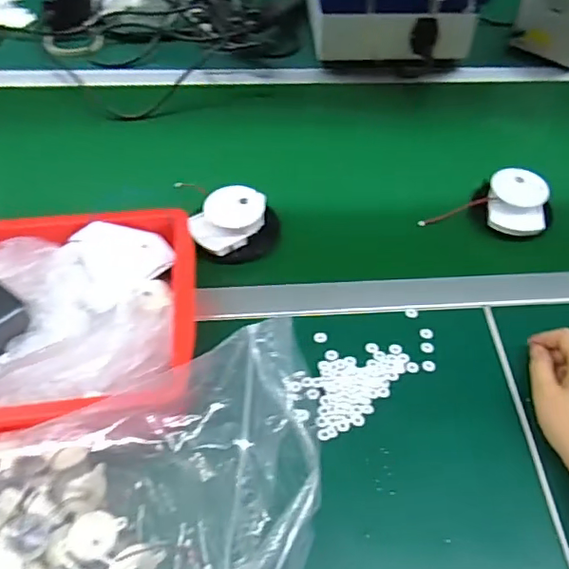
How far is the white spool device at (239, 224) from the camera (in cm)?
61.1
